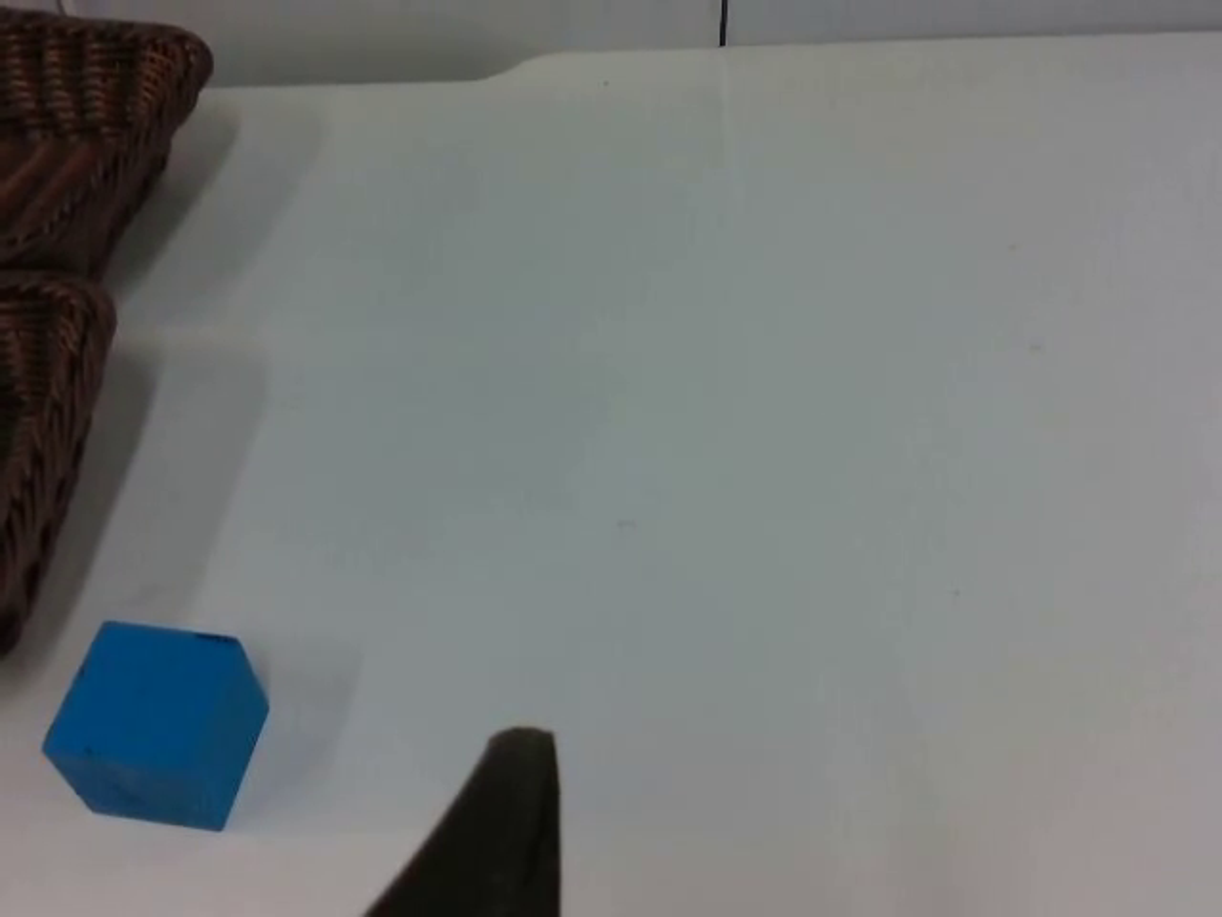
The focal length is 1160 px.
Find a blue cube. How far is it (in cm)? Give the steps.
Pixel: (155, 730)
Opposite edges: (59, 709), (257, 739)
Size in pixels = sqrt((257 - 59)^2 + (739 - 709)^2) = 200 px
Real size: about 6.7 cm
Distance from the camera = focal length * real size / size in pixels = 1160 * 6.7 / 200 = 38.9 cm
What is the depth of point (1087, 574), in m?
0.467
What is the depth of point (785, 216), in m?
0.616
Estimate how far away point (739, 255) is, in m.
0.598
